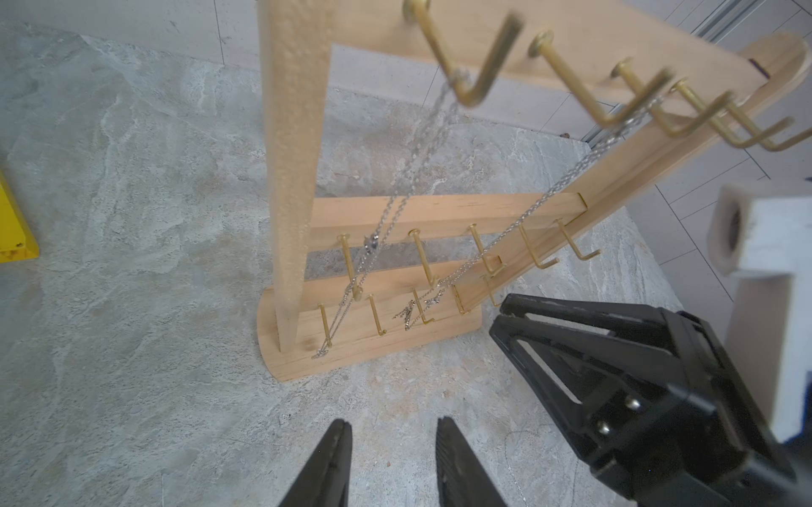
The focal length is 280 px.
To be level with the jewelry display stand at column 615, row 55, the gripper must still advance 4.2 cm.
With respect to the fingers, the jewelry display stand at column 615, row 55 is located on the right.
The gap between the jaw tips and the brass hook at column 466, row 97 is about 9.1 cm.
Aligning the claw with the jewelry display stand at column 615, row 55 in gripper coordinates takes 6.8 cm to the right and 10.3 cm up.
